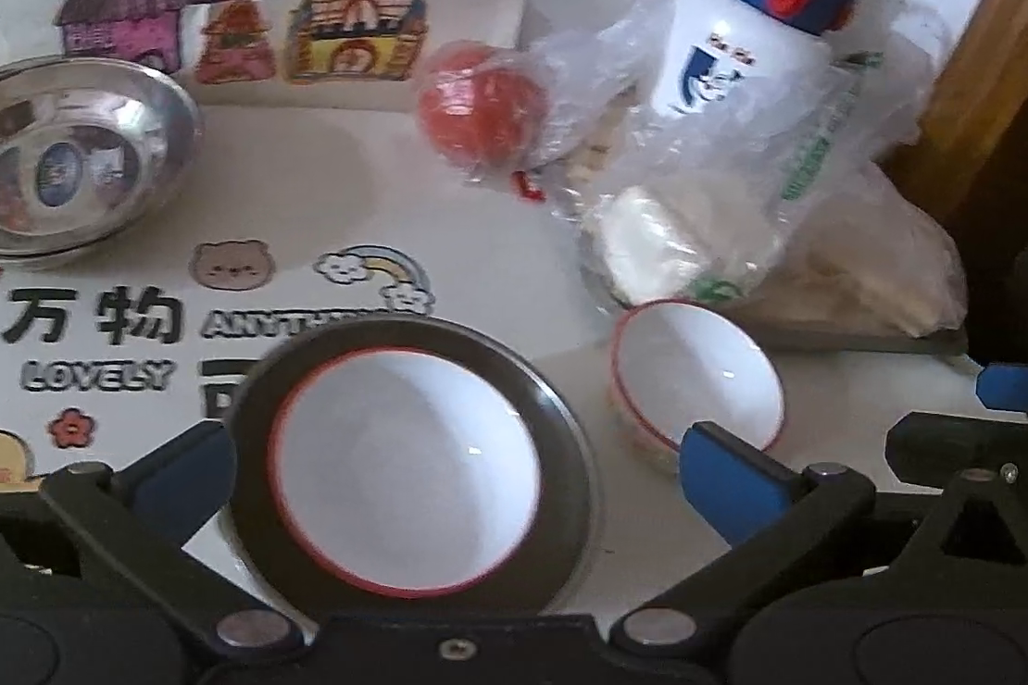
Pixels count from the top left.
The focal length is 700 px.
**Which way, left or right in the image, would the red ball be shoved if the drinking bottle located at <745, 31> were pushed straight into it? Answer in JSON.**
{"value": "left"}

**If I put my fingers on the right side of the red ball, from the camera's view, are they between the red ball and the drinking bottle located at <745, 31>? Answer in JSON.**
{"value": "yes"}

